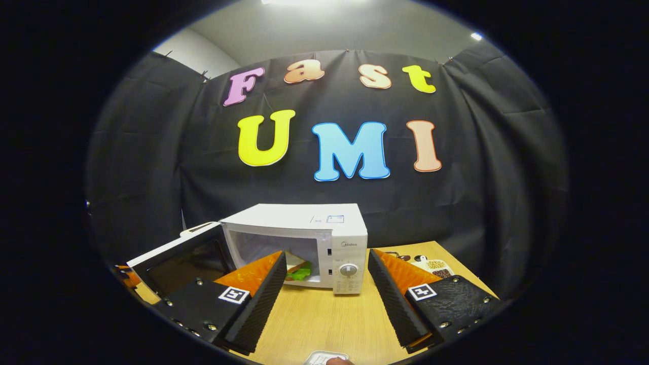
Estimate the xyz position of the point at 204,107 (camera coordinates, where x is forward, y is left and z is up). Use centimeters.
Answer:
(77.0, 85.9, 63.3)

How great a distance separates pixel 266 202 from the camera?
0.743 m

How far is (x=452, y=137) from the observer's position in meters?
0.651

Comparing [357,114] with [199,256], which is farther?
[357,114]

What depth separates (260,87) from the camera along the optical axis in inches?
29.28

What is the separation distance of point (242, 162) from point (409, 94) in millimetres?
1009

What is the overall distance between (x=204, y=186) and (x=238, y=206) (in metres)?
0.291

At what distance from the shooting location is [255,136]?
2.434 ft

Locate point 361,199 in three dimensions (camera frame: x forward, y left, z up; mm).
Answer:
(709, -158, -70)

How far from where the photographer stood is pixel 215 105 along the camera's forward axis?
0.760 metres

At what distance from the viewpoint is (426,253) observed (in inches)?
21.40

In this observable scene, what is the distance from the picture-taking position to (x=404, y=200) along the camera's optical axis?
0.688 m

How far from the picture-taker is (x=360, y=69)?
0.710 m

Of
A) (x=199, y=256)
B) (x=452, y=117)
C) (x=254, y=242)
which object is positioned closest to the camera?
(x=199, y=256)

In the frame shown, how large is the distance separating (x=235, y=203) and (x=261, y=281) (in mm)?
794

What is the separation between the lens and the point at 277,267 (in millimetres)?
116

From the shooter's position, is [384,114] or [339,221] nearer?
[339,221]

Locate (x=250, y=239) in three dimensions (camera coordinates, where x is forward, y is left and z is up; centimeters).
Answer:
(47.9, 25.5, -20.2)

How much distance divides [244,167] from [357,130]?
1.972 feet

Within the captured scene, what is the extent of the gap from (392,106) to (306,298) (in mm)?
978

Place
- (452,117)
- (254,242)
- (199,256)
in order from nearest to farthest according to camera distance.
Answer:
(199,256) → (254,242) → (452,117)

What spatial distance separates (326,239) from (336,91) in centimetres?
79.5

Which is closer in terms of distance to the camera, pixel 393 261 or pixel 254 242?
pixel 393 261
